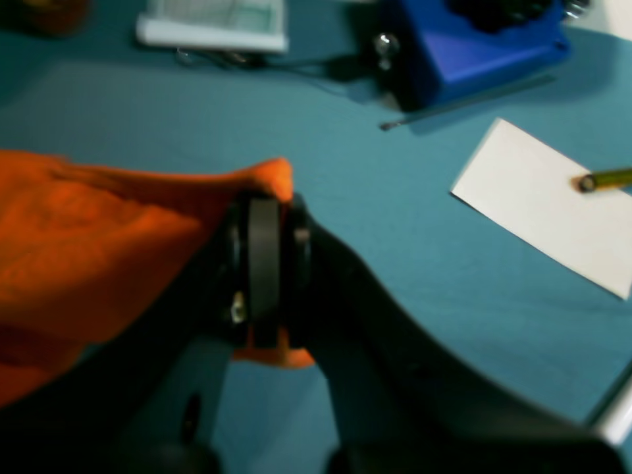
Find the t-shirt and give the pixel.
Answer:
(20, 244)

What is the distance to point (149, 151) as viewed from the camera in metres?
0.268

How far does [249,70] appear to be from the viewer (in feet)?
0.949

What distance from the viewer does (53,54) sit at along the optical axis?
0.273 m

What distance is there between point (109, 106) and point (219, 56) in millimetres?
97

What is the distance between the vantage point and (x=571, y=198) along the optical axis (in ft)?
0.959

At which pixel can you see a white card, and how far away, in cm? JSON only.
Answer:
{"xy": [555, 203], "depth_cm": 29.0}

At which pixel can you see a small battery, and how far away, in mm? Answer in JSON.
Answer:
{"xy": [611, 178], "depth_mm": 287}

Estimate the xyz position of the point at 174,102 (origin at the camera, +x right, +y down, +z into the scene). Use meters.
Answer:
(-0.113, -0.107, 0.276)

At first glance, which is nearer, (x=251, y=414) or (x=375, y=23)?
(x=251, y=414)

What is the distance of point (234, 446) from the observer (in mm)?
236

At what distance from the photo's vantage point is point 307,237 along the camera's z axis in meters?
0.092

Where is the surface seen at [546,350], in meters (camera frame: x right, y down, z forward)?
(0.157, 0.078, 0.266)

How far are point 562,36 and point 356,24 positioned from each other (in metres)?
0.153

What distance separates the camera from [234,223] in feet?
0.312

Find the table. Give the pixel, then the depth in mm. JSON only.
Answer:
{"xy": [413, 264], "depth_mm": 271}

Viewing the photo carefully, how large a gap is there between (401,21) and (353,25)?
0.168 feet

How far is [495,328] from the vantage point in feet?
0.874

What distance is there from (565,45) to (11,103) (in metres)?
0.430
